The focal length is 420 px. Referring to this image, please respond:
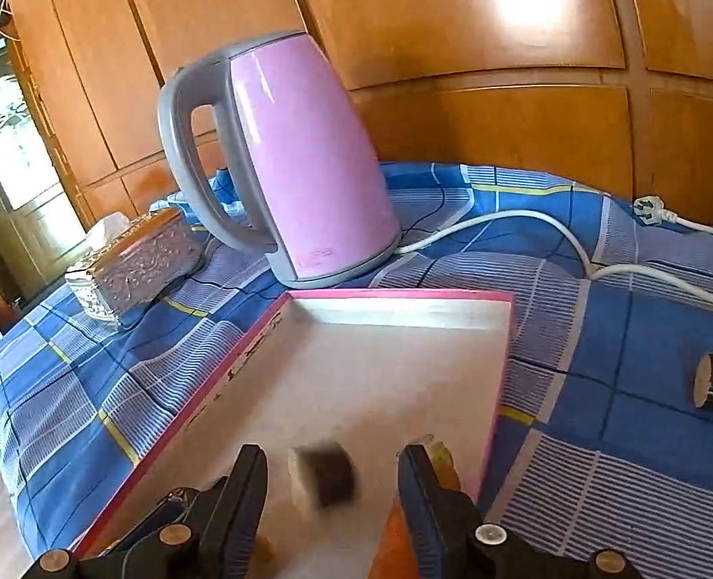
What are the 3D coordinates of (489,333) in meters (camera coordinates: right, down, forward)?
(0.090, 0.029, 0.270)

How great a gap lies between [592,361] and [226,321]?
0.318 metres

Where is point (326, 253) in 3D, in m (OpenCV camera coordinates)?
(-0.028, -0.033, 0.380)

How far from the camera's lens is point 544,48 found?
355 mm

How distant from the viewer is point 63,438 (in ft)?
0.993

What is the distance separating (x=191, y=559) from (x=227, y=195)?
75.8 centimetres

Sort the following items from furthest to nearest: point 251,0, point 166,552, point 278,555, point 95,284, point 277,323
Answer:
point 251,0 > point 95,284 > point 277,323 > point 278,555 > point 166,552

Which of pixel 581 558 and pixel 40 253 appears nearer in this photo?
pixel 581 558

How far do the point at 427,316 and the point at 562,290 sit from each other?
4.18 inches

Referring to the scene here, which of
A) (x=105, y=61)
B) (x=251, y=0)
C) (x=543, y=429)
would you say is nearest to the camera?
(x=543, y=429)

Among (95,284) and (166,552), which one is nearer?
(166,552)

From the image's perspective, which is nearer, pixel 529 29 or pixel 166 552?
pixel 166 552

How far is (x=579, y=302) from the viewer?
272 mm

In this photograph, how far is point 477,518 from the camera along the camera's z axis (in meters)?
0.081

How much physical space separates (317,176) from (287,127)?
5.1 cm

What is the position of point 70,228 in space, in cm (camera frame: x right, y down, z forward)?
(-281.5, -70.2, 339.4)

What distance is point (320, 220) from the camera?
0.369 metres

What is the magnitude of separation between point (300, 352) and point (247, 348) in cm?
4.1

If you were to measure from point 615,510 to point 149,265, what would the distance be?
1.771 feet

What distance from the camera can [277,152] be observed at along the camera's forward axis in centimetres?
33.8

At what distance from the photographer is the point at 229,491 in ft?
0.287

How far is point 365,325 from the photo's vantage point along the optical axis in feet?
1.057

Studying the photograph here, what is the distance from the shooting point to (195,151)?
30.6 cm
